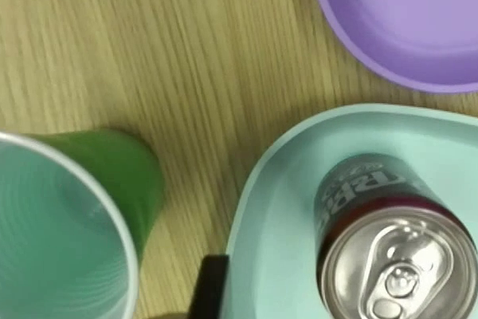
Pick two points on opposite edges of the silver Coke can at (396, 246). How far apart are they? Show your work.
Actual span ≈ 5.3 cm
Opposite edges: (329, 311), (442, 203)
Span in the image = √((442 - 329)² + (311 - 203)²) = 156 px
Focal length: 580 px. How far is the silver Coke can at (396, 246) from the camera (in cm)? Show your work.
Depth = focal length · actual span / span in the image = 580 · 5.3 / 156 = 19.7 cm
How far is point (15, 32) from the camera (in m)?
0.28
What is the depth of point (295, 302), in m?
0.32
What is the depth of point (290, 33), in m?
0.28
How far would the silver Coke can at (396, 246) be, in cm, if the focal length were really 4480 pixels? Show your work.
Depth = focal length · actual span / span in the image = 4480 · 5.3 / 156 = 152.2 cm
